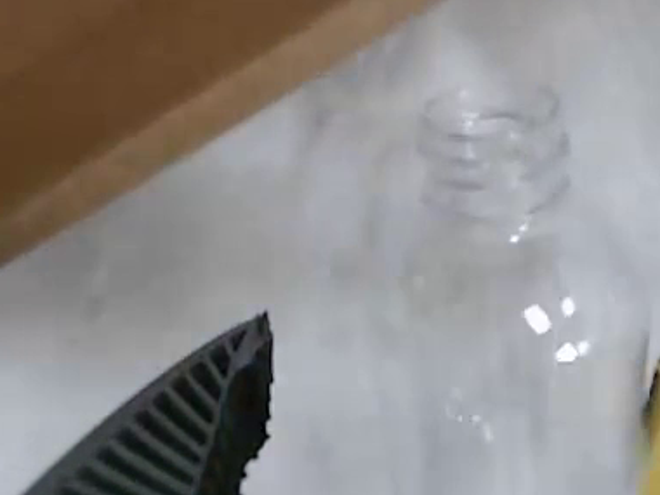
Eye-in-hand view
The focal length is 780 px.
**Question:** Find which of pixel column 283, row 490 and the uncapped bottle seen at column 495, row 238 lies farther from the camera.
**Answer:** pixel column 283, row 490

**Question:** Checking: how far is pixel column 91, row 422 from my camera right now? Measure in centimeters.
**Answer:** 15.8 centimeters

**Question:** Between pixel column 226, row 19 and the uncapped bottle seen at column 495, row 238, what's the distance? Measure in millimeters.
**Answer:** 75 millimeters

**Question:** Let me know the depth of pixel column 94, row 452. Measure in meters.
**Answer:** 0.097 meters

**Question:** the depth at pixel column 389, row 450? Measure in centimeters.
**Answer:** 16.3 centimeters

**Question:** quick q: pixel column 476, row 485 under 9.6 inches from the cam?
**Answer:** yes

